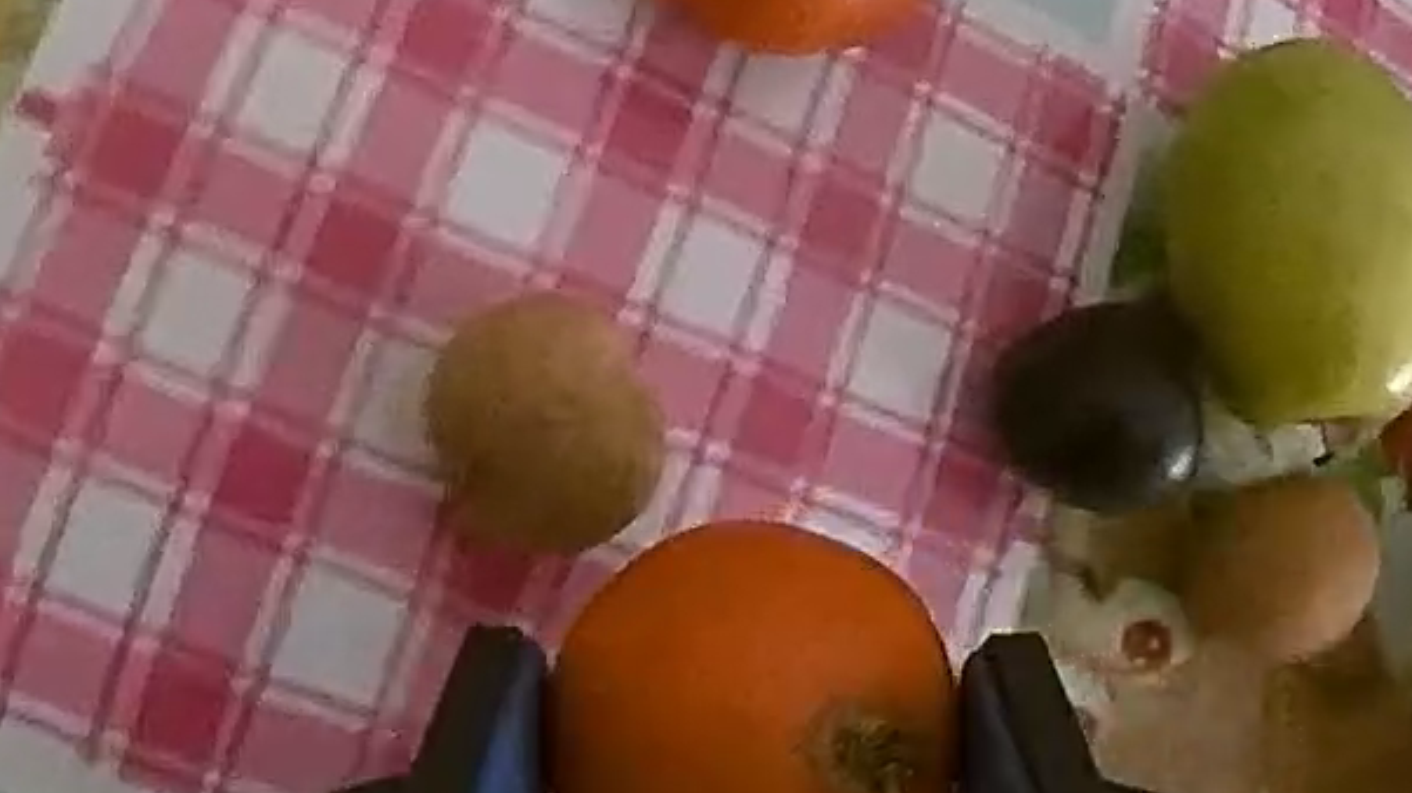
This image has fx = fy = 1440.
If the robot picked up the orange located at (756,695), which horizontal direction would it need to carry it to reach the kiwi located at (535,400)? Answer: left
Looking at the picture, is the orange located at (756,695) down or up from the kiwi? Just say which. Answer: down
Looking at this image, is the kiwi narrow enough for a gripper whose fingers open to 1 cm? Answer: nope
